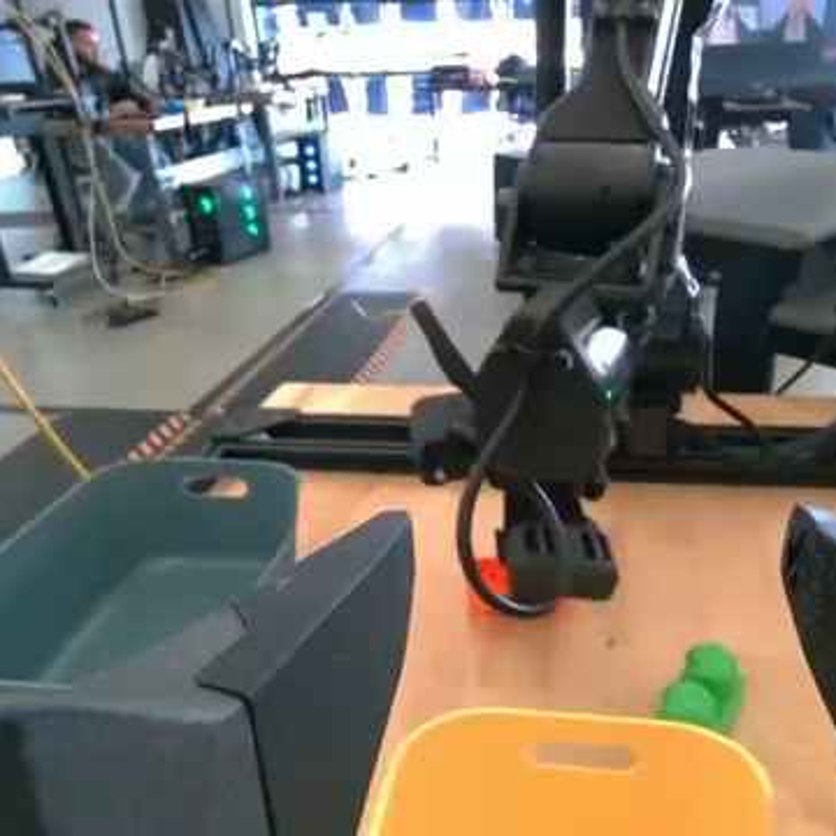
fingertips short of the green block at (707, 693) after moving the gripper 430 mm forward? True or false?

False

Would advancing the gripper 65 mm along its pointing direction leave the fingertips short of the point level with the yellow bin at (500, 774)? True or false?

True

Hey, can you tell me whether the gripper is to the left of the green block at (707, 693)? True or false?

True

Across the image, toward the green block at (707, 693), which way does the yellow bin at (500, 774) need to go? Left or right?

right

